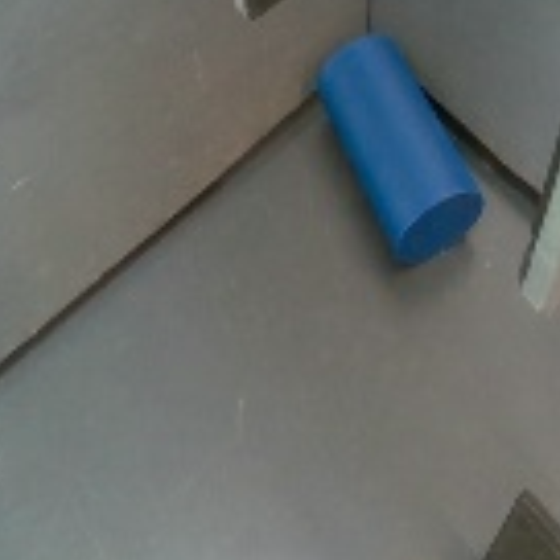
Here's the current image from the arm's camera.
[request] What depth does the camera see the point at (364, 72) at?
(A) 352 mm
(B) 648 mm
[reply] (A) 352 mm
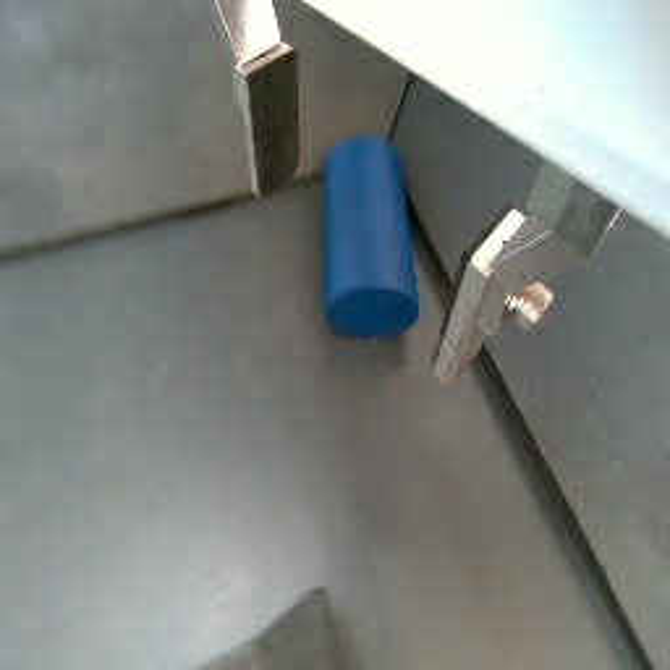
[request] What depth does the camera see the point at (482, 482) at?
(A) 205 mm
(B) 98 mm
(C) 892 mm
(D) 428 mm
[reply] (A) 205 mm
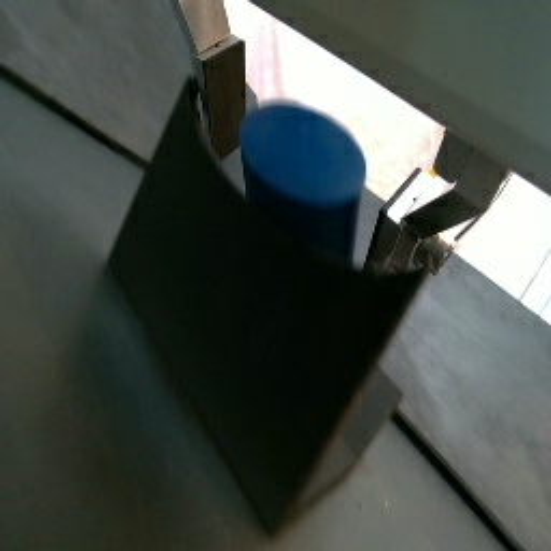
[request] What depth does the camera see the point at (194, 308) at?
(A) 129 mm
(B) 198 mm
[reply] (A) 129 mm
